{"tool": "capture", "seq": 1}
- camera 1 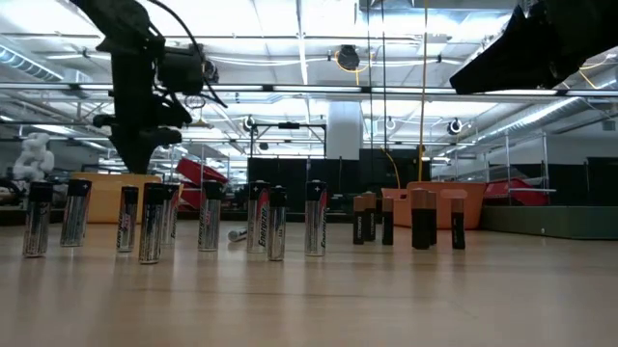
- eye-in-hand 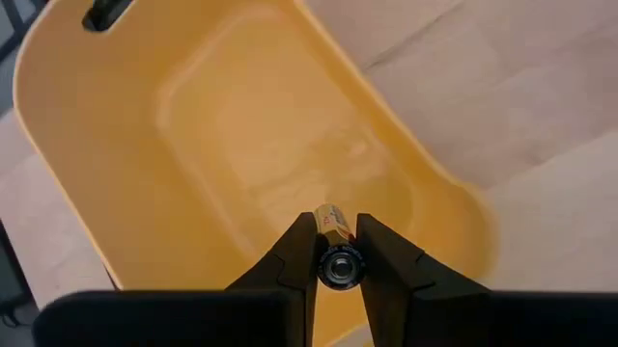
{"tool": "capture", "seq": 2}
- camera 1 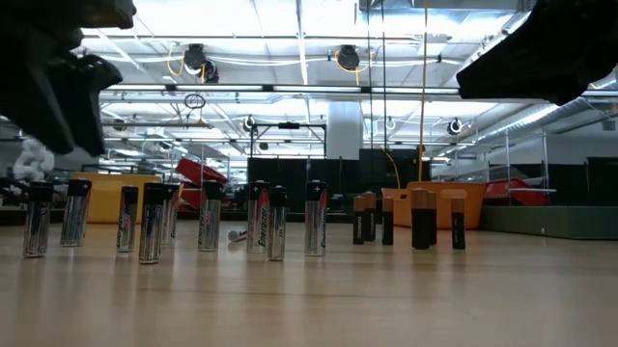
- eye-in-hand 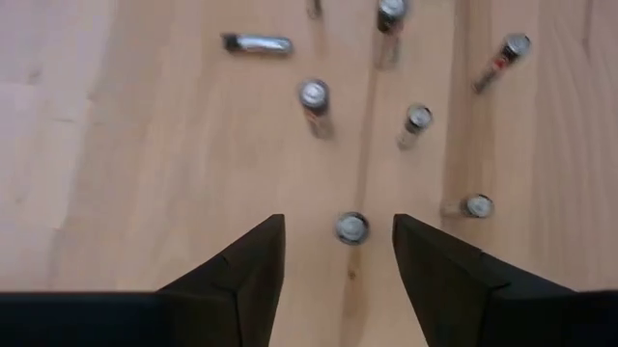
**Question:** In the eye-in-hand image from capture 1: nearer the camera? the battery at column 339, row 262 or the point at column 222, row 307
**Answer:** The point at column 222, row 307 is nearer the lens.

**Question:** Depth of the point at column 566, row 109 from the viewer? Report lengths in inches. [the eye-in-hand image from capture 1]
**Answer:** Looks like 5.9 inches.

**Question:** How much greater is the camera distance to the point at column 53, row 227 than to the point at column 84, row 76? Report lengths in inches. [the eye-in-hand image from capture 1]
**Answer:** My estimate is 3.8 inches.

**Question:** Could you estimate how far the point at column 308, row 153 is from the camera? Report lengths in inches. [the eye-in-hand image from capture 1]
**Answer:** The depth is 7.3 inches.

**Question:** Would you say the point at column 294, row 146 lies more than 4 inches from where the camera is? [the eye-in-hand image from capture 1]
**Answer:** yep

